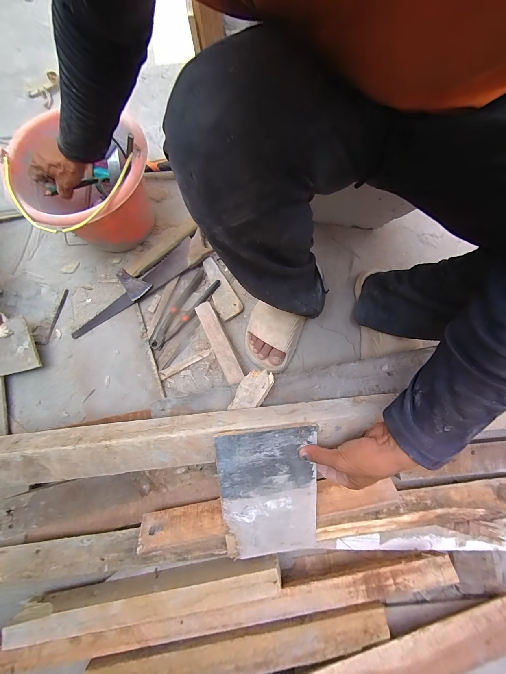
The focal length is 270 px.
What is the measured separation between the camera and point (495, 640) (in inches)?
17.16

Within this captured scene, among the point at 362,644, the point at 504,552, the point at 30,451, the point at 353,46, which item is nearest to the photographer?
the point at 353,46

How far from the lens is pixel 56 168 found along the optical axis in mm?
498

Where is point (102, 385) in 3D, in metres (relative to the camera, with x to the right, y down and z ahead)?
(-0.342, 0.110, 0.603)

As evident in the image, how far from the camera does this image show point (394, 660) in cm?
43.0

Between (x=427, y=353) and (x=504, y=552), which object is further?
(x=504, y=552)

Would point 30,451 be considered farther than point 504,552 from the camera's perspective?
No

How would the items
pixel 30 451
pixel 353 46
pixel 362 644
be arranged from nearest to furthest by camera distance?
1. pixel 353 46
2. pixel 30 451
3. pixel 362 644

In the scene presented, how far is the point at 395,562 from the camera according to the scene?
46.2 cm

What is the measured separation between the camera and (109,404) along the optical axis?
58.3 centimetres

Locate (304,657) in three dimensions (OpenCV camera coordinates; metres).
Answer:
(0.087, 0.543, 0.450)

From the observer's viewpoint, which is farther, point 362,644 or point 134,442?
point 362,644

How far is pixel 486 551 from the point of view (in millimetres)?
512

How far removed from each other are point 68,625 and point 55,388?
1.440 ft

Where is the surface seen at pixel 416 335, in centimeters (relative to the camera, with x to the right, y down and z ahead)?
(28.9, -0.3, 46.9)

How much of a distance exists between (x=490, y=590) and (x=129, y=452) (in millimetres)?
704

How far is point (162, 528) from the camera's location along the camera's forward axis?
0.453 m

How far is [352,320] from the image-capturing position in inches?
25.32

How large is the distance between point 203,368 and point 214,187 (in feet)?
1.528

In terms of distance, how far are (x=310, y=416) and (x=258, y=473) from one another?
115mm

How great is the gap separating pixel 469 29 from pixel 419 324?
37.5 centimetres

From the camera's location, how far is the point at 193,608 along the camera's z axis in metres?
0.445

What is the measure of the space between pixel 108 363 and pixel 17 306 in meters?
0.273
